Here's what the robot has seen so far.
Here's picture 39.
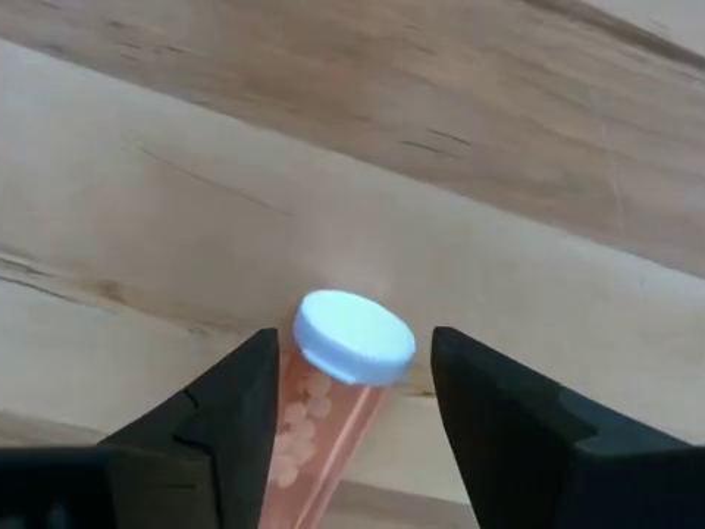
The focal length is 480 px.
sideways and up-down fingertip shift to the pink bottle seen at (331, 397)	0.7 cm left, 1.6 cm down
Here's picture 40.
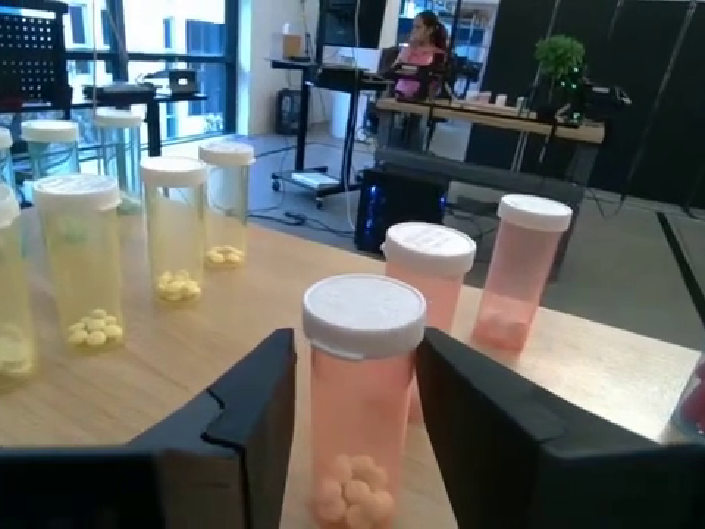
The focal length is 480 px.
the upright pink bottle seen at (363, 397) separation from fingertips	1.4 cm
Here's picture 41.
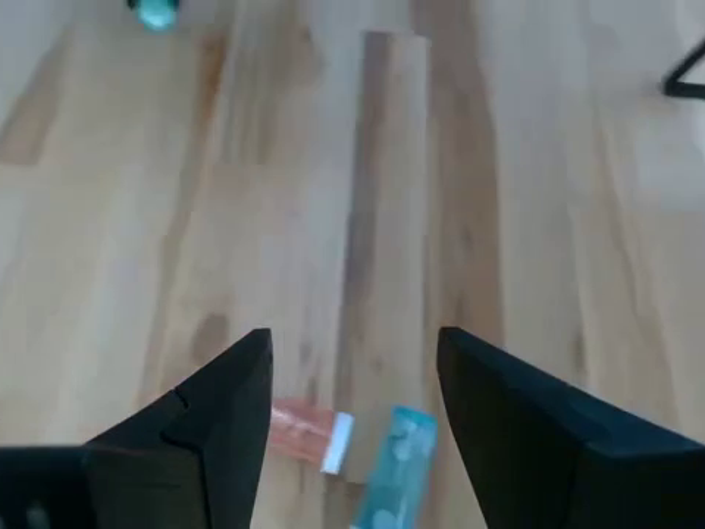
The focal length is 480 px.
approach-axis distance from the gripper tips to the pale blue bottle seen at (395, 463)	7.3 cm
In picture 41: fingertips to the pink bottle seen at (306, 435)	1.6 cm left, 10.2 cm down, 8.9 cm forward
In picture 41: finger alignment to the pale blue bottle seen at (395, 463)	2.4 cm right, 10.4 cm down
